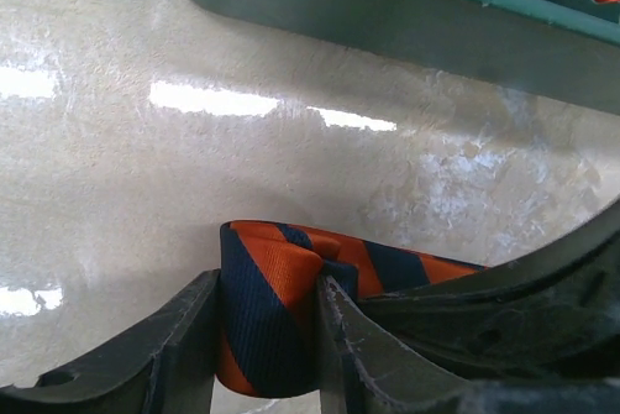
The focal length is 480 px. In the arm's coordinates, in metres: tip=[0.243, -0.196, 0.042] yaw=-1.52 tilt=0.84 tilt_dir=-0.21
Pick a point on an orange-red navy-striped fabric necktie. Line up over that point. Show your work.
Orange-red navy-striped fabric necktie: at (274, 262)
Where the gripper would land: (267, 287)
Error right in the picture ~ -0.003 m
Error up in the picture ~ 0.011 m
Picture right, in the arm's axes = (cos(yaw), sin(yaw)) = (cos(-1.52), sin(-1.52)) = (0.051, -0.999)
Picture up, in the arm's axes = (-sin(yaw), cos(yaw)) = (0.999, 0.051)
Move = error right * picture right + error up * picture up = -0.003 * (0.051, -0.999) + 0.011 * (0.999, 0.051) = (0.011, 0.004) m
Target = tip + move = (0.243, -0.196) + (0.011, 0.004) = (0.254, -0.192) m
Length of the move = sqrt(0.011**2 + 0.004**2) = 0.012 m
Lined up to begin with (within 0.02 m)? 0.012 < 0.02, so yes
